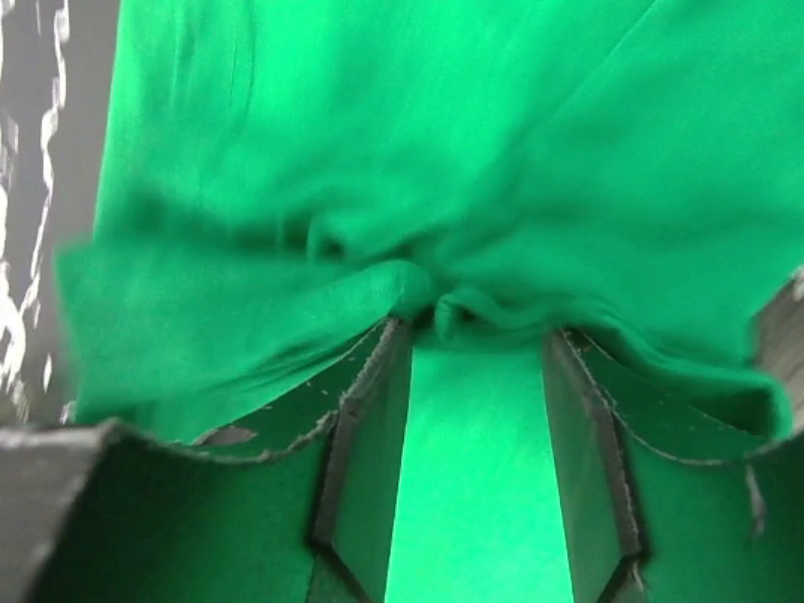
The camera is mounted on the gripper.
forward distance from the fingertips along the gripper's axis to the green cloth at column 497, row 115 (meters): 0.038
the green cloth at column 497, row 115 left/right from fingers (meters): 0.006 to the right
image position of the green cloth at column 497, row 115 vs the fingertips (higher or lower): higher
